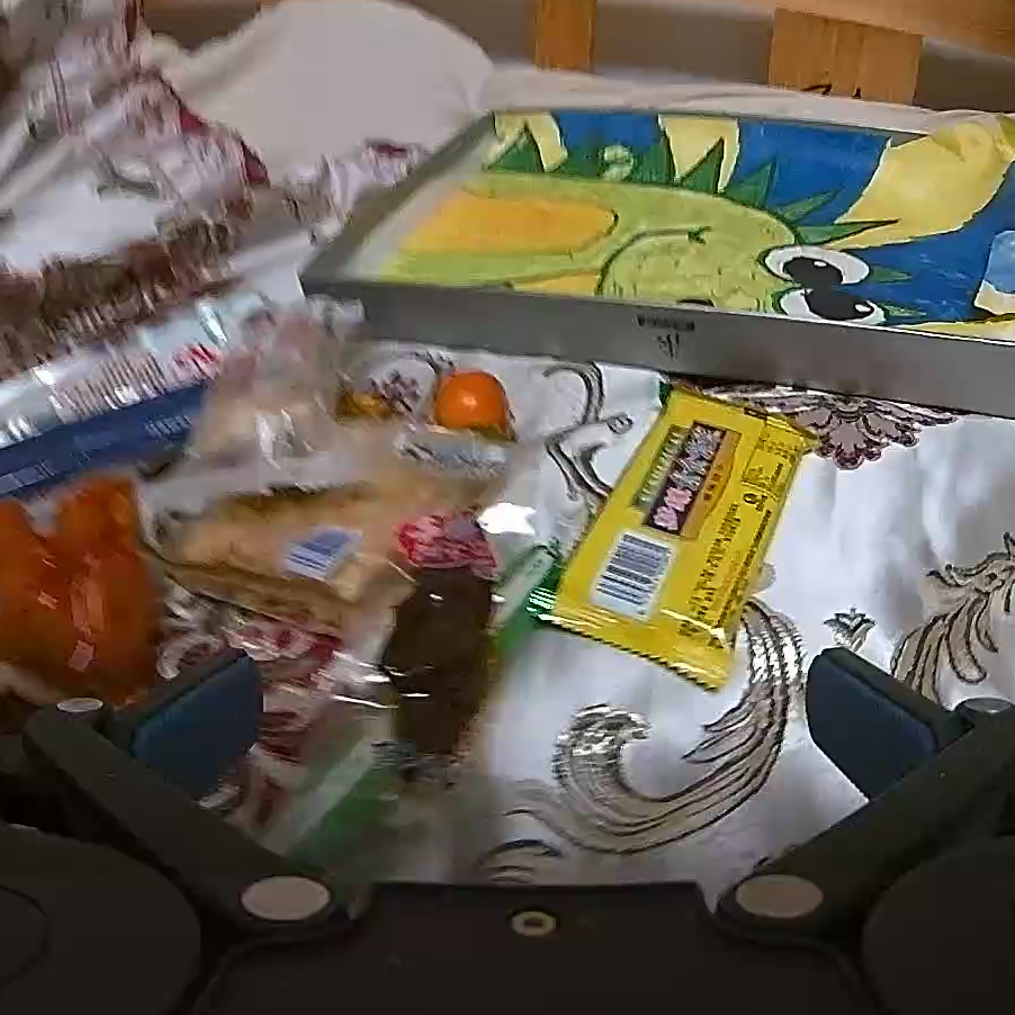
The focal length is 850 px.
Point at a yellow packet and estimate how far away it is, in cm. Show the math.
Pixel: (658, 573)
Opposite edges: (606, 502), (762, 561)
Span in the image = √((762 - 606)² + (561 - 502)²) = 167 px
Physical span ≈ 5.0 cm
Depth = focal length × physical span / span in the image = 850 × 5.0 / 167 = 25.4 cm
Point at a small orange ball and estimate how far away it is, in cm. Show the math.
Pixel: (470, 401)
Opposite edges: (436, 394), (509, 408)
Span in the image = √((509 - 436)² + (408 - 394)²) = 74 px
Physical span ≈ 2.8 cm
Depth = focal length × physical span / span in the image = 850 × 2.8 / 74 = 32.2 cm
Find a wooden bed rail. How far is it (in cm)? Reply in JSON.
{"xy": [852, 25], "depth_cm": 55.7}
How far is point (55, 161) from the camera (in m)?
0.49
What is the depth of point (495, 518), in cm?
25.9
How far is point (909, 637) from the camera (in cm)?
22.5
